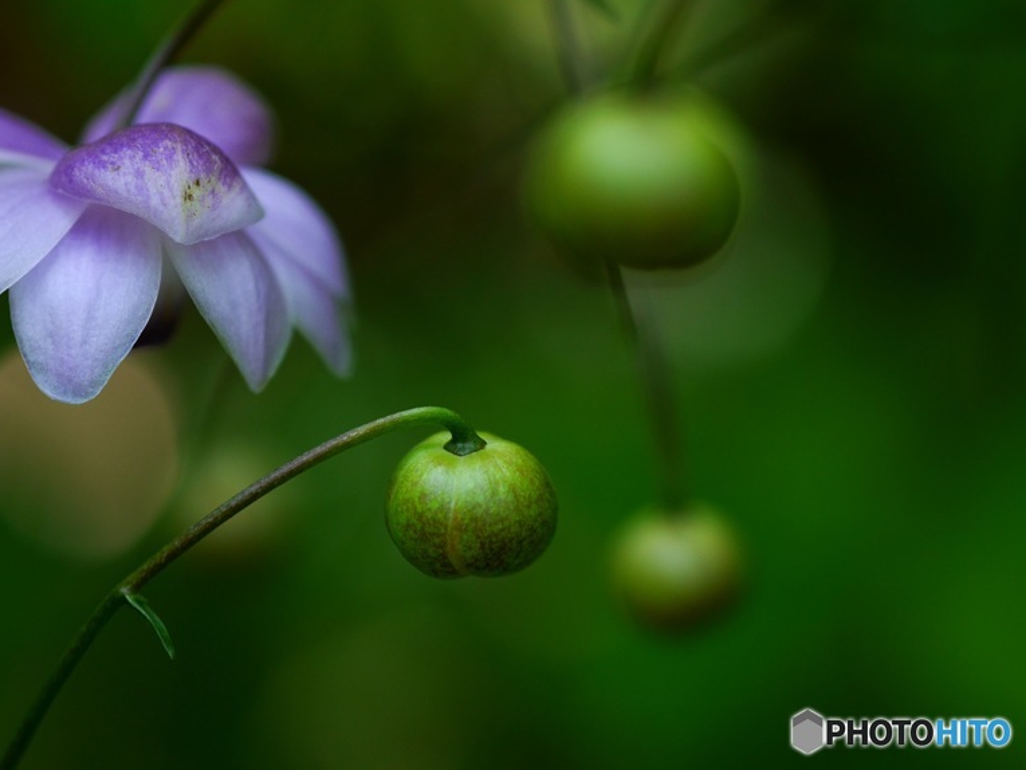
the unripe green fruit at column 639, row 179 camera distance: 11.5 centimetres
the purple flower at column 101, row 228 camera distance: 11.5 centimetres
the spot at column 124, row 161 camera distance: 11.1 centimetres
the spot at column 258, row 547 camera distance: 15.1 centimetres
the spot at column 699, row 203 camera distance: 11.5 centimetres
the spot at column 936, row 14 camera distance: 15.3 centimetres
